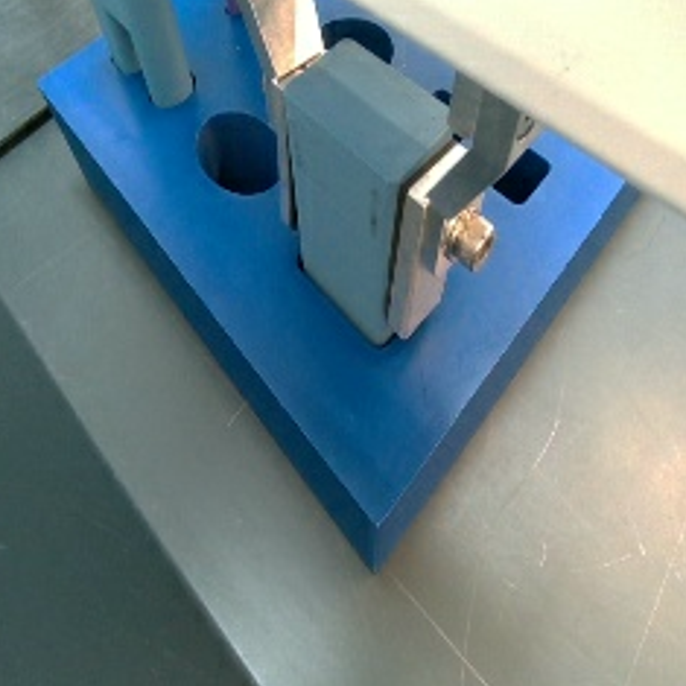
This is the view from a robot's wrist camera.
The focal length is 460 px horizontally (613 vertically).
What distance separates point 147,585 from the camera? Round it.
16 centimeters
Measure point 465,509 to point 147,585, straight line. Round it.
12 centimeters
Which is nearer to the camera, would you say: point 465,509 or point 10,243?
point 465,509
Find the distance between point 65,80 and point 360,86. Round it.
17 centimeters
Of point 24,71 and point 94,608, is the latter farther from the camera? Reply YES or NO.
NO
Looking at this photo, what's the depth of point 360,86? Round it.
13 centimeters
